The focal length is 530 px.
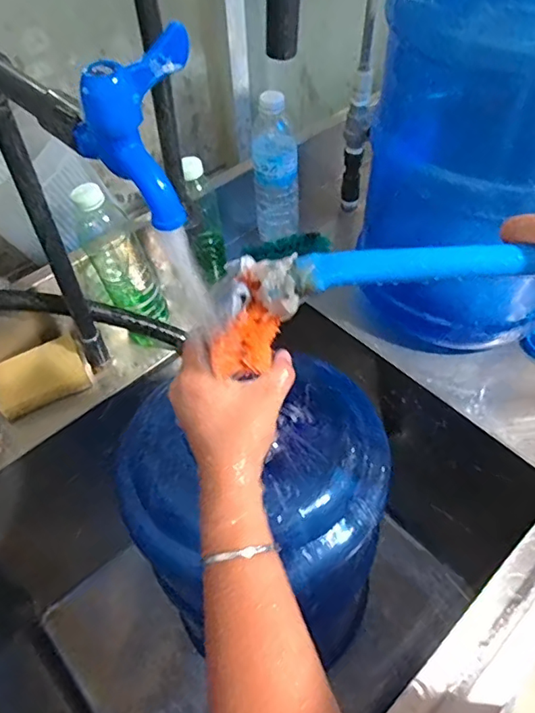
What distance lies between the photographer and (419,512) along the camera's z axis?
34.04 inches

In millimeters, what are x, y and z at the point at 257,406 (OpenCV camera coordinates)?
(-7, 36, 382)

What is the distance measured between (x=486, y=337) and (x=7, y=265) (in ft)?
2.061

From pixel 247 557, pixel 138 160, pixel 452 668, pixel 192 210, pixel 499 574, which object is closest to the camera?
pixel 138 160

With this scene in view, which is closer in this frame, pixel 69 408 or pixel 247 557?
pixel 247 557

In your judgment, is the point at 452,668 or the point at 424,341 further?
the point at 424,341

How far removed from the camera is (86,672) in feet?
2.447

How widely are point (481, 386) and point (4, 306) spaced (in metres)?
0.552

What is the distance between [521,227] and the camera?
12.06 inches

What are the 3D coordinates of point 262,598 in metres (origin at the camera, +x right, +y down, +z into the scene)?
(-0.003, 0.152, 0.334)

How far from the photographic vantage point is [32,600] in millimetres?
779

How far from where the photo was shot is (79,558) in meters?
0.843

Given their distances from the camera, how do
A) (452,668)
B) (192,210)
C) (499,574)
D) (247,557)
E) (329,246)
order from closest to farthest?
(247,557) < (452,668) < (499,574) < (192,210) < (329,246)

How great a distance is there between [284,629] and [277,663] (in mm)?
20

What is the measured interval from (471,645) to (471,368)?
303 mm

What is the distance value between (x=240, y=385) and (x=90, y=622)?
0.613 metres

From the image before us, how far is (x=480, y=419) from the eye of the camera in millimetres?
595

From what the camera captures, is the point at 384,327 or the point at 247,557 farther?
the point at 384,327

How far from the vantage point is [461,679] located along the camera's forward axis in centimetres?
44.2

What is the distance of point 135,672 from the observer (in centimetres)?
78.6

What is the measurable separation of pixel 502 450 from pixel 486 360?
0.382 feet

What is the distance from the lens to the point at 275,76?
0.810 meters

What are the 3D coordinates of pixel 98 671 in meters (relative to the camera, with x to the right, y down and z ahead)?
(-0.241, 0.450, 0.758)
